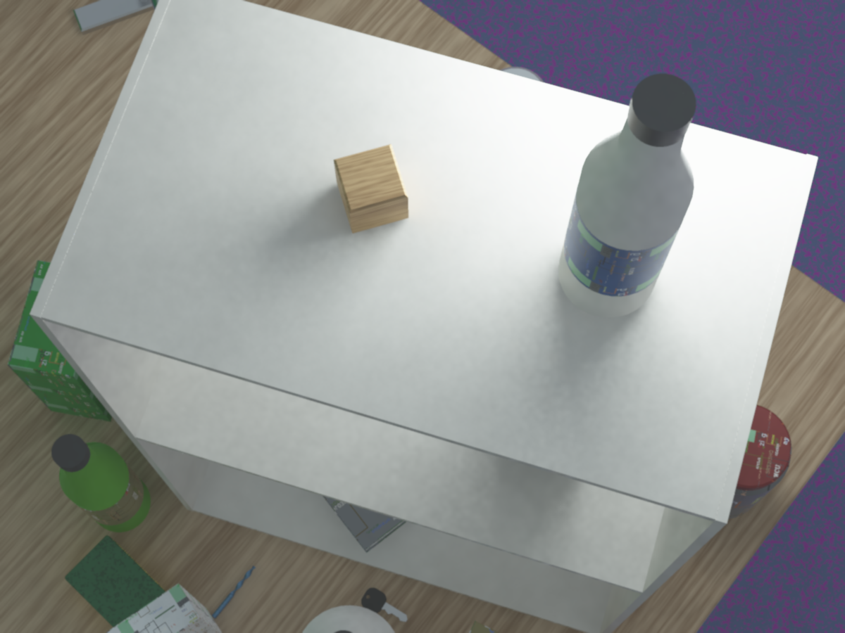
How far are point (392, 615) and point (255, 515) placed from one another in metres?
0.170

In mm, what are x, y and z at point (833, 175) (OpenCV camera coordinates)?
(664, -228, 2415)

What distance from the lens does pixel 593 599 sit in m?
1.467

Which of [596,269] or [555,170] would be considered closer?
[596,269]

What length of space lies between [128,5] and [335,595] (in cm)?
69.6

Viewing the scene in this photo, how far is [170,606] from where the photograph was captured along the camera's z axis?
51.12 inches

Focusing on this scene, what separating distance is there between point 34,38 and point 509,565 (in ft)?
2.577

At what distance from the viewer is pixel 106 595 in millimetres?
1443

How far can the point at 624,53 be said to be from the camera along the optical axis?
2486mm

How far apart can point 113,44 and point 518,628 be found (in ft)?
2.553

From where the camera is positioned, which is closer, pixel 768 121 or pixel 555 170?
pixel 555 170

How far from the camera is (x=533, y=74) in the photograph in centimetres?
151.8

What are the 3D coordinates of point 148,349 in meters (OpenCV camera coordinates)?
(-0.165, 0.020, 0.902)

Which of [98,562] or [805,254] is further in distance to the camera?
[805,254]

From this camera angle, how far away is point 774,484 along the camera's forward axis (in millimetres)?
1381

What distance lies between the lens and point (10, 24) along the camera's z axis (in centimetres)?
167.5

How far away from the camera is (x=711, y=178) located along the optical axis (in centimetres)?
93.4

